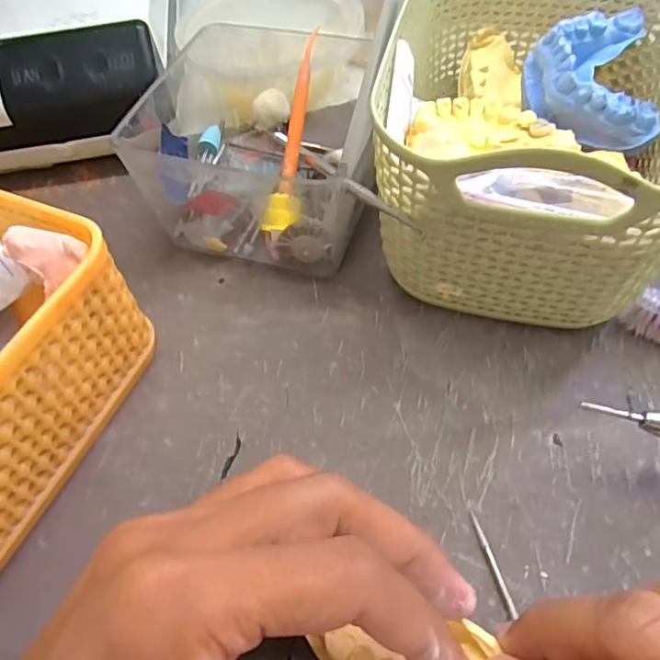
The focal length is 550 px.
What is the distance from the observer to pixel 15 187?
29.5 cm

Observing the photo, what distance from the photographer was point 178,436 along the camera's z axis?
213 mm

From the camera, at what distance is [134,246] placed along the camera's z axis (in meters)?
0.27

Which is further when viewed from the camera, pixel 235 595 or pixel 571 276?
pixel 571 276

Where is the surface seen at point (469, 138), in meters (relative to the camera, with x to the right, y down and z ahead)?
(0.060, -0.083, 0.240)

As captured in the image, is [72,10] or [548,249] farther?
[72,10]

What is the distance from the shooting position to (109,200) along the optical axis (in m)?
0.29

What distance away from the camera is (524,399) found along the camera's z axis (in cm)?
21.2

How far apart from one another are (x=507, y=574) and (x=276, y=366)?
113mm

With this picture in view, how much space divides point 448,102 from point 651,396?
146mm

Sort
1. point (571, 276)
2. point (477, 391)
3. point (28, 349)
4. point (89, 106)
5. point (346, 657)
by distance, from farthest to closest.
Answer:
point (89, 106)
point (477, 391)
point (571, 276)
point (28, 349)
point (346, 657)

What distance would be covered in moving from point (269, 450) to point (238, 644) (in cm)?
9.7

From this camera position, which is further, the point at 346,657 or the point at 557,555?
the point at 557,555

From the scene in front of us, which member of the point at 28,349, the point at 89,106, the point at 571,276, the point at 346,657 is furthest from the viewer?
the point at 89,106

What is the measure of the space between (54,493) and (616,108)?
264 millimetres

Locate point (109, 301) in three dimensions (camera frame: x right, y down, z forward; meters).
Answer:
(-0.077, -0.010, 0.194)

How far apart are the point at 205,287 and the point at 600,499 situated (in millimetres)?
180

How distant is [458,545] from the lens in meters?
0.18

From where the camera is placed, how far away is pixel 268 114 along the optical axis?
10.44 inches

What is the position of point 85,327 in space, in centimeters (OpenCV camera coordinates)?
(-8.2, -0.1, 18.7)

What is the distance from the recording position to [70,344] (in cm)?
18.2

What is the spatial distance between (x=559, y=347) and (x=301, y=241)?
0.11 m

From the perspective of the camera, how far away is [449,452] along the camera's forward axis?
0.20 m
